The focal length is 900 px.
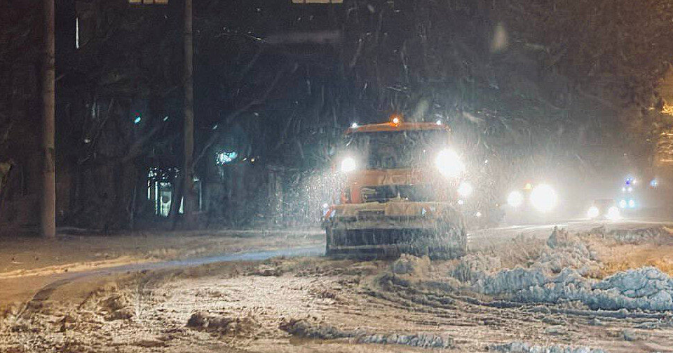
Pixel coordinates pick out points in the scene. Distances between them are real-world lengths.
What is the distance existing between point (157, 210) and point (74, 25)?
1245 cm

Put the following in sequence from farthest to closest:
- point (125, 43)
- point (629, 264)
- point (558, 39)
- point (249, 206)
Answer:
point (249, 206)
point (125, 43)
point (558, 39)
point (629, 264)

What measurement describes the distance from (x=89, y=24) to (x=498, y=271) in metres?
19.9

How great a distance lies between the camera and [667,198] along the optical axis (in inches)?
1809

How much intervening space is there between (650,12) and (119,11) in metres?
17.2

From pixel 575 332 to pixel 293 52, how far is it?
87.4 feet

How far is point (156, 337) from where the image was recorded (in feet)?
30.6

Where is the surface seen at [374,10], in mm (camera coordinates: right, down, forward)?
(1430, -6226, 33683)

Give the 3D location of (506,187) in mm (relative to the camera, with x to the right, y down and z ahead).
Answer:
(6433, 397, 34155)

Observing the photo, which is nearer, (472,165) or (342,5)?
(472,165)

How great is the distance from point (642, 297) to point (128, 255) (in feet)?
40.2

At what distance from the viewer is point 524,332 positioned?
9147 millimetres

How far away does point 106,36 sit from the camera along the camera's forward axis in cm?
2885

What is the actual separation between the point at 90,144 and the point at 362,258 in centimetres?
1614

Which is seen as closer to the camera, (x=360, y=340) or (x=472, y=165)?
(x=360, y=340)

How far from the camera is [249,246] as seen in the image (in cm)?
2277

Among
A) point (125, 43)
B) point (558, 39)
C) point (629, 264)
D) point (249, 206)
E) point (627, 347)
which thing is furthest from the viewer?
point (249, 206)

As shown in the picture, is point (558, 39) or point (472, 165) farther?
point (472, 165)

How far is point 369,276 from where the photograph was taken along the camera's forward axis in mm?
14287

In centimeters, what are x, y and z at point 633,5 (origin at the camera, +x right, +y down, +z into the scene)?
(589, -338, 1793)

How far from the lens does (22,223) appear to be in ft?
105

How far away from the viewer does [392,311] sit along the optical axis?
35.6 ft

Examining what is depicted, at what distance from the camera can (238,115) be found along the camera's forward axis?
33208 millimetres
